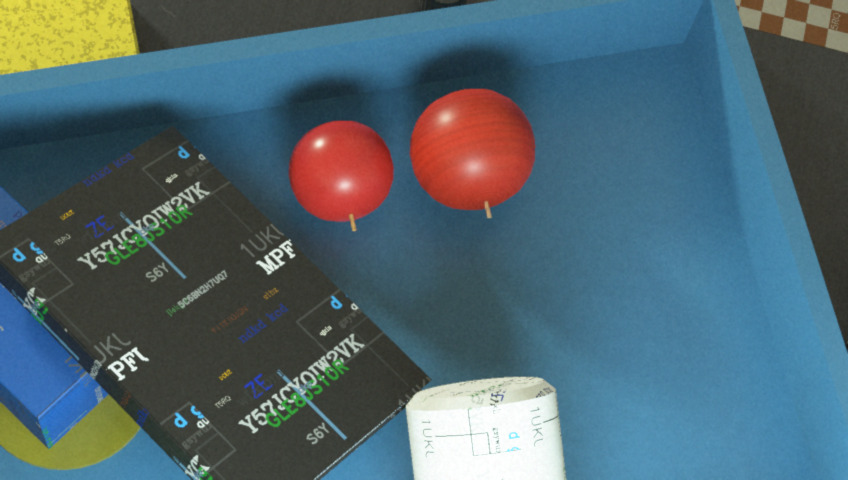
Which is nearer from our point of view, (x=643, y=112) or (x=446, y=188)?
(x=446, y=188)

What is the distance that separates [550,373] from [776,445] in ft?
0.47

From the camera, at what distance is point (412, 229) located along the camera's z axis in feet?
3.75

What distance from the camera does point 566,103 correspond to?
118.8cm

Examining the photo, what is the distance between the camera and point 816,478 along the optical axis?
3.630 ft

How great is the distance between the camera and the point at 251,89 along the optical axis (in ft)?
3.73

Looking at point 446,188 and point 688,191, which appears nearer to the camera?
point 446,188

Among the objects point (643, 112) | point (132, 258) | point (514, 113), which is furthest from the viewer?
point (643, 112)

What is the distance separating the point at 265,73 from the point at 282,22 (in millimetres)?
83

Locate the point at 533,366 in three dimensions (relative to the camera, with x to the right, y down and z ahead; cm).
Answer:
(6.7, 7.8, 111.7)

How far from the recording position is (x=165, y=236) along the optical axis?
1.05 meters

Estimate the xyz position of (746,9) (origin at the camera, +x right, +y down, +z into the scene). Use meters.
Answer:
(0.413, -0.295, 2.328)

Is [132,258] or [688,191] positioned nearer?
[132,258]

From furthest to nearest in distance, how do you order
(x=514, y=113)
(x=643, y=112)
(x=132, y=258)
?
1. (x=643, y=112)
2. (x=514, y=113)
3. (x=132, y=258)

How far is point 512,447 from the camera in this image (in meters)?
0.97

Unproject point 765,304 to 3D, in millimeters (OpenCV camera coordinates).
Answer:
(215, 41, 1143)

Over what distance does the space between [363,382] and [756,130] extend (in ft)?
0.95

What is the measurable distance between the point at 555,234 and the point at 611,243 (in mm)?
36

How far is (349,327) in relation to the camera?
3.490ft

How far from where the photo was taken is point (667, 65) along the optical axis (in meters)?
1.21

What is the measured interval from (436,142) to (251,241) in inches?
4.97

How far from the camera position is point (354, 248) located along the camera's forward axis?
113.5 centimetres

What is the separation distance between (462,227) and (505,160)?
72mm
